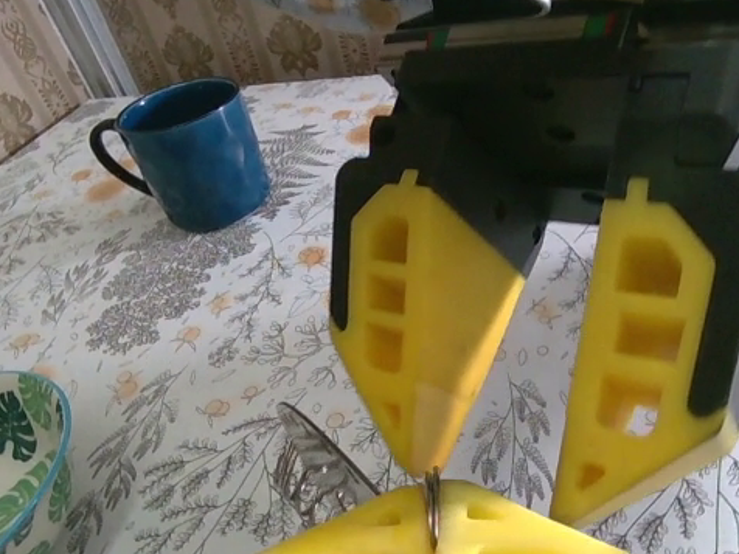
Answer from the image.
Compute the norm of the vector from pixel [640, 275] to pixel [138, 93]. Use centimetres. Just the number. 83.1
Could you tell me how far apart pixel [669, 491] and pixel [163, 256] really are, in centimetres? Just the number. 36.3
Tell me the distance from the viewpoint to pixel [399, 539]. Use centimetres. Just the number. 7.3
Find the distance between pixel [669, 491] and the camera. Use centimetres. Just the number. 23.2
